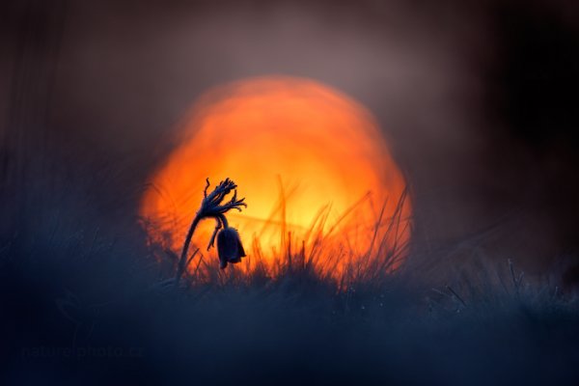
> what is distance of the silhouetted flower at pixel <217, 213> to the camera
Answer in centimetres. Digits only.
75.7
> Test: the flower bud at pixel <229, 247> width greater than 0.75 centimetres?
Yes
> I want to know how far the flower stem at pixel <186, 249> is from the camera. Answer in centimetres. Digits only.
70.4
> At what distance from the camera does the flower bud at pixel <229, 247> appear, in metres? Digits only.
0.747
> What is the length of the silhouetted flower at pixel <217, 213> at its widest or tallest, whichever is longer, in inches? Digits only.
3.4
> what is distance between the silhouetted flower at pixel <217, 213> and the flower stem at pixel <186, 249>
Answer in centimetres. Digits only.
6.1
